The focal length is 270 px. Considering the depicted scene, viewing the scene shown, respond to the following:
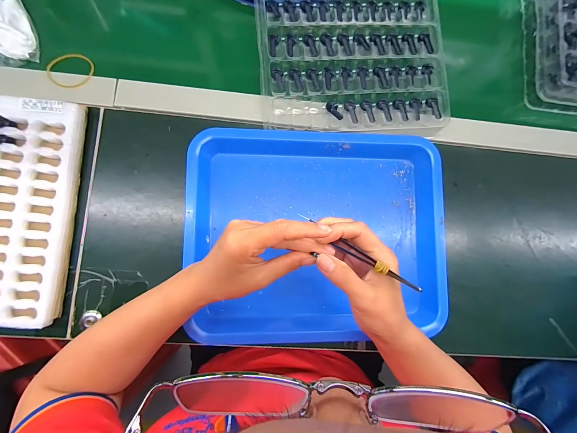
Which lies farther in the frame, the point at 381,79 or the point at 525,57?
the point at 525,57

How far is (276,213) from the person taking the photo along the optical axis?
0.362 m

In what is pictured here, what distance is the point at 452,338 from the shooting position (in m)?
0.366

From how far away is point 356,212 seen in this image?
14.62 inches

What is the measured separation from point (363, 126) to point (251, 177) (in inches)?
6.68

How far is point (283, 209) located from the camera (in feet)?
1.192

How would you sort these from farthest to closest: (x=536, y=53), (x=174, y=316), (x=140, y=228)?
(x=536, y=53) → (x=140, y=228) → (x=174, y=316)

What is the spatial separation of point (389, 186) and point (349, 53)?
7.61 inches

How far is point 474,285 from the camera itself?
380 millimetres

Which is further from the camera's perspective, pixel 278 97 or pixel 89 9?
pixel 89 9

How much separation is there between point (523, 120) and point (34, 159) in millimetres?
757

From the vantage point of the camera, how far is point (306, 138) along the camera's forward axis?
0.347 meters

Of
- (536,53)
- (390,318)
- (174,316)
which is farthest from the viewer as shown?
(536,53)

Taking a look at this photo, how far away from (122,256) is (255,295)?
178mm

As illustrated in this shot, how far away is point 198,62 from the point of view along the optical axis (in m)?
0.793

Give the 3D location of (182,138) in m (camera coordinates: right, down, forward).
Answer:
(-0.144, -0.105, 0.361)

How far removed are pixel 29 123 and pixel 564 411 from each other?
99.4cm

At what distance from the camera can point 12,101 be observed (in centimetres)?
32.1

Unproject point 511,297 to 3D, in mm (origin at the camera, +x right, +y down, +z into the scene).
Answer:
(320, 116, 381)

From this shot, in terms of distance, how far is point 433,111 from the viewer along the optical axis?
377 mm

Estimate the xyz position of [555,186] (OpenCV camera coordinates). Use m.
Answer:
(0.394, -0.044, 0.393)

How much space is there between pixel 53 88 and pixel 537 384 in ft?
3.294

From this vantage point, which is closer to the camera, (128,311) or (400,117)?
(128,311)
